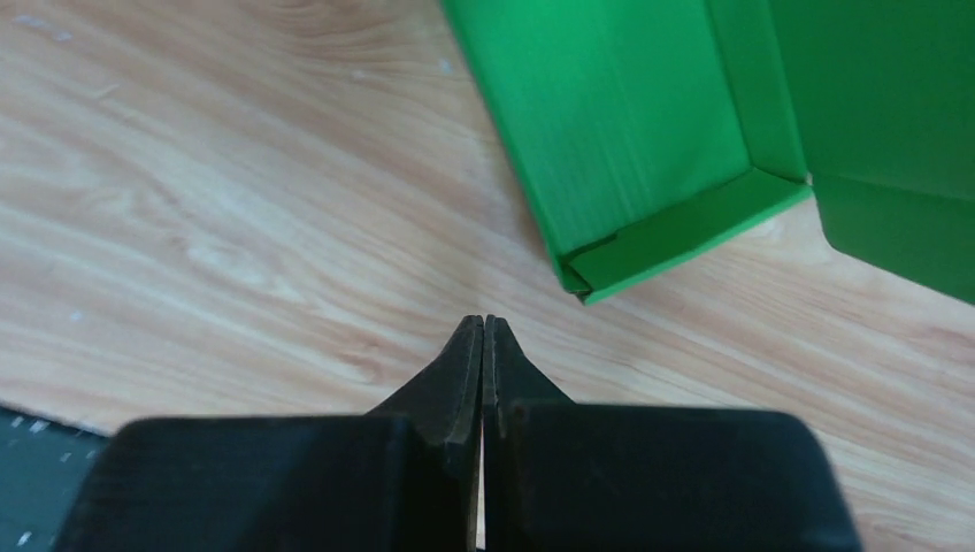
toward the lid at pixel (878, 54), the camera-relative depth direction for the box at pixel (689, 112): closer
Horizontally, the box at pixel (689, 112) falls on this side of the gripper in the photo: right
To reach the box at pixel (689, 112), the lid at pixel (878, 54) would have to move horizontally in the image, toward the left.
